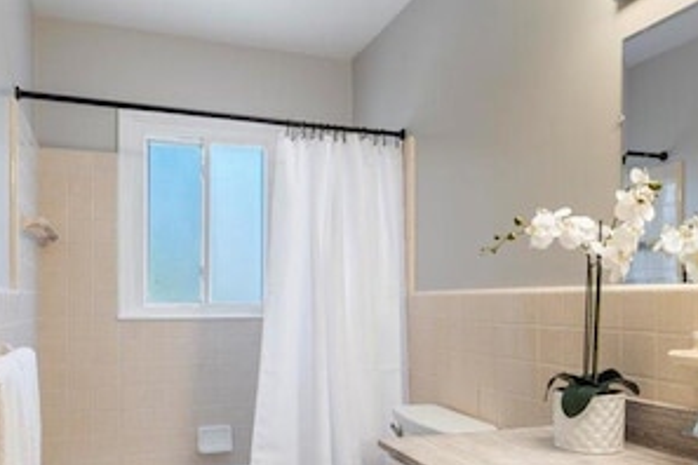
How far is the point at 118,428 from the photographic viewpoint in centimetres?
291

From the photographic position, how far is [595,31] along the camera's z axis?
173 centimetres

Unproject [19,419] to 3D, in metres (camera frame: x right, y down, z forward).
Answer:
(-0.69, 0.40, 1.27)

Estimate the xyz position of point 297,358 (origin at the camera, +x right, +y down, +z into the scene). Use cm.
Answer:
(-21, 52, 249)

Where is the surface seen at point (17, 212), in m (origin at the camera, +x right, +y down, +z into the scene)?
(-1.17, -0.06, 2.25)

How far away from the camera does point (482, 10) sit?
7.48ft

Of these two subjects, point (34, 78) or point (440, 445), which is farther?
point (34, 78)

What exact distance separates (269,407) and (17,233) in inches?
43.9

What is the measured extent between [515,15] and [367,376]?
1439mm

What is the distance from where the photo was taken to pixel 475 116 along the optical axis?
2.29m

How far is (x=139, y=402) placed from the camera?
2.96 m

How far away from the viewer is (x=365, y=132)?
271cm

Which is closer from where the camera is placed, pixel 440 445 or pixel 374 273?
pixel 440 445

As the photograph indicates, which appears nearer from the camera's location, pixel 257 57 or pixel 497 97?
pixel 497 97

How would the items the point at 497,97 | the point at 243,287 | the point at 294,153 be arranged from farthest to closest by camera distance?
the point at 243,287, the point at 294,153, the point at 497,97

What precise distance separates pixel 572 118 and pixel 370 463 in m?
1.56

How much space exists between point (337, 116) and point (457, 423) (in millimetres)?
1983

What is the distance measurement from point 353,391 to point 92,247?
1.45 m

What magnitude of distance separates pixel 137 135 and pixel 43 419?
4.67 feet

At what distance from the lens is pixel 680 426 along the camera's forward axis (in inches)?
49.5

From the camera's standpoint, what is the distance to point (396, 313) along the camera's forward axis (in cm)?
260

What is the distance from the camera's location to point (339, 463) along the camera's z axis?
2.43 m

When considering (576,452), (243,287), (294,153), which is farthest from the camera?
(243,287)
